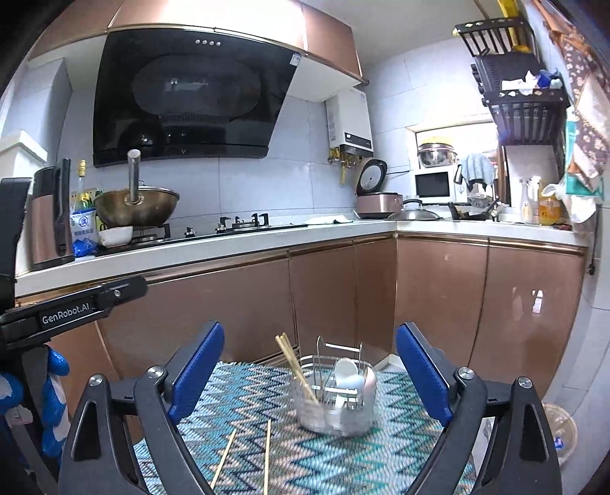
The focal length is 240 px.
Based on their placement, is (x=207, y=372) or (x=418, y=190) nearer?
(x=207, y=372)

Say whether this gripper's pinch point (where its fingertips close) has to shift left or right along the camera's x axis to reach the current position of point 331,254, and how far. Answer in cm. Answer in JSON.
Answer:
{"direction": "right", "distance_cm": 7.2}

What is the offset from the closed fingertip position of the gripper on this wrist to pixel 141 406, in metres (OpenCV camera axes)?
(-0.059, 0.014, -0.077)

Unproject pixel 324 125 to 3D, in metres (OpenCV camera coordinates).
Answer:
(0.094, -0.931, 1.437)

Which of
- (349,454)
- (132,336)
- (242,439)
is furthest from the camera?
(132,336)

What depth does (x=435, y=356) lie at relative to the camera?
0.289 ft

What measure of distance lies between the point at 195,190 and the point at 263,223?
397 millimetres

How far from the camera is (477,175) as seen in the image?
94.4 centimetres

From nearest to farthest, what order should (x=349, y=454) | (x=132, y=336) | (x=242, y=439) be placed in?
(x=349, y=454) → (x=242, y=439) → (x=132, y=336)

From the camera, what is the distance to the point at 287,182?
4.342 feet

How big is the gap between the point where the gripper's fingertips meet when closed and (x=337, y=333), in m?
0.797

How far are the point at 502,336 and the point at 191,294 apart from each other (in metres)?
1.120

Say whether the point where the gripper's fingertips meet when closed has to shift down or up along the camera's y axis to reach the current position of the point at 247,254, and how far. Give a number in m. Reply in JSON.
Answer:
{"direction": "up", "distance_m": 0.051}

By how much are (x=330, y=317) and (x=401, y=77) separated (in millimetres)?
1801

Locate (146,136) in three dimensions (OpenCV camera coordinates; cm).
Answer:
(-69.4, -51.9, 71.2)

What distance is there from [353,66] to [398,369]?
1744 millimetres

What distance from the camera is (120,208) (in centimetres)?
50.7

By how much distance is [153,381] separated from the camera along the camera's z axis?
0.066 m

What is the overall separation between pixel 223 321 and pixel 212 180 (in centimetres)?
76.9

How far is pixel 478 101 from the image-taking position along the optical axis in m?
0.956

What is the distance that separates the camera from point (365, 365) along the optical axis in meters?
0.352

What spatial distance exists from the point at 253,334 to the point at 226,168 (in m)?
0.853

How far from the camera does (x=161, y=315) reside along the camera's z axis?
475 millimetres

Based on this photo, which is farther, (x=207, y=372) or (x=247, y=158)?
(x=247, y=158)

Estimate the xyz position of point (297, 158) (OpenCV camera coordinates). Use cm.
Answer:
(-8.2, -61.4, 134.3)

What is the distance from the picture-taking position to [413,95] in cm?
129.4
